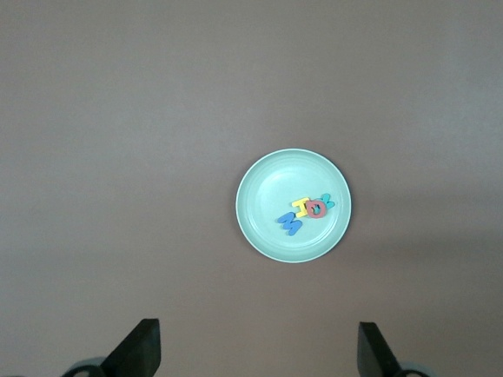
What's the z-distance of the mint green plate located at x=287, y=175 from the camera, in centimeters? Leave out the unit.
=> 60
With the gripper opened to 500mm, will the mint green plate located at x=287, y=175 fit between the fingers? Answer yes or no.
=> yes
